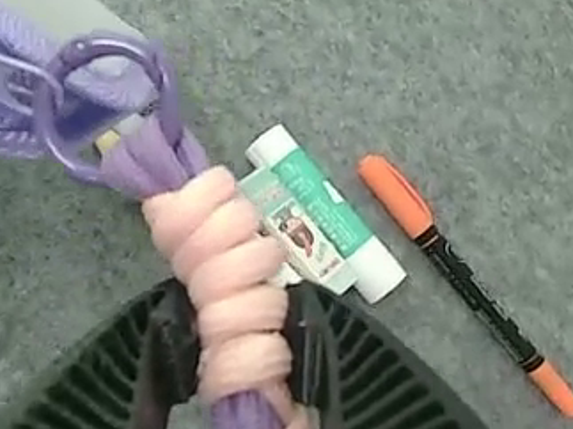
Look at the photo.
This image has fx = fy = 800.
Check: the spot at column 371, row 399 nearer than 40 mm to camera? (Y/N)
N
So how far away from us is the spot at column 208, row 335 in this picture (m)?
0.122
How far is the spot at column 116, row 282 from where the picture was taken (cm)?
29.6
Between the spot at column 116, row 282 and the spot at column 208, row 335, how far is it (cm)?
18.2
